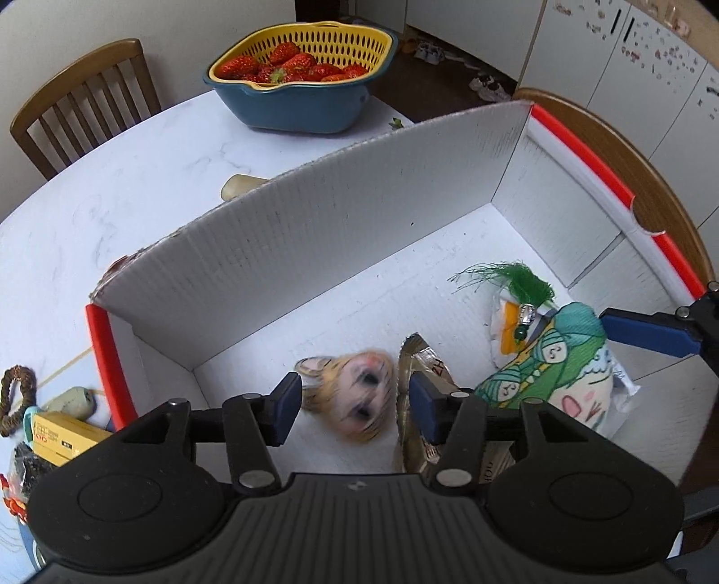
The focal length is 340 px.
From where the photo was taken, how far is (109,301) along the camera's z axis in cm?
11.6

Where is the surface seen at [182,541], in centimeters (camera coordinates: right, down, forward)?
(-2.9, 4.0, 3.9)

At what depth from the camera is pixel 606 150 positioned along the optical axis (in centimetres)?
32.5

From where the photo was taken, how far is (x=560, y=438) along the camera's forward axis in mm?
73

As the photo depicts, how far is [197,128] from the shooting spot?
12.60 inches

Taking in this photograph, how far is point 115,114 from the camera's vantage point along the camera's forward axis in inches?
27.49

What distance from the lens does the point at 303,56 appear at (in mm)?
291

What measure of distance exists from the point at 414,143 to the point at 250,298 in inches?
4.88

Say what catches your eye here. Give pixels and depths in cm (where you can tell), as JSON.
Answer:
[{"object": "yellow box", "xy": [62, 435]}, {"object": "blurred tiger-face toy", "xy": [354, 399], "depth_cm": 17.2}, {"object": "brown woven ring", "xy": [14, 395]}, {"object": "gold foil packet", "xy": [415, 368]}, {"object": "white cardboard box", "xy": [314, 234], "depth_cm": 17.6}]

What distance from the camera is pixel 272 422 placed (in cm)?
9.8

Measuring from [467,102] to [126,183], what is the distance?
74.05 inches

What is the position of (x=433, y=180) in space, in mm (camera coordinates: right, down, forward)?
(49, -75, 200)

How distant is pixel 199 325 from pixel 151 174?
0.228 meters

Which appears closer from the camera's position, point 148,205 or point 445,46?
point 148,205

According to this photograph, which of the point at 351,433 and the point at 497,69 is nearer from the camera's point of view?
the point at 351,433

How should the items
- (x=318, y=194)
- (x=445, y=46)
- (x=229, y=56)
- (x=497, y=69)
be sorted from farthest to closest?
1. (x=445, y=46)
2. (x=497, y=69)
3. (x=229, y=56)
4. (x=318, y=194)

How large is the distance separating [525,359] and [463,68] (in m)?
2.383

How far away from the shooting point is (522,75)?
4.512 feet
